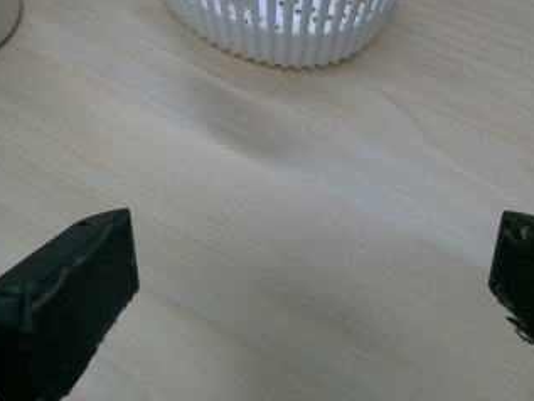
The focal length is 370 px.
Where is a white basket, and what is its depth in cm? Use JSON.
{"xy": [322, 31], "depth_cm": 18.2}
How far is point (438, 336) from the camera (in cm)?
16.9
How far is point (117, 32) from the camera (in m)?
0.22
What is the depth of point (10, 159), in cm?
18.8
